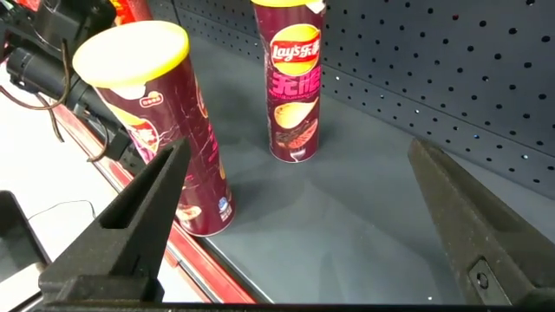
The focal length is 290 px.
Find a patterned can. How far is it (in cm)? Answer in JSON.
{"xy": [143, 81], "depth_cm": 16.4}
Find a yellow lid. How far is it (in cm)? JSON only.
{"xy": [137, 50], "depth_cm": 17.3}
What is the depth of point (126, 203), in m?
0.09
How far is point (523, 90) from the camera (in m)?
0.28
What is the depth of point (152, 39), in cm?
17.9
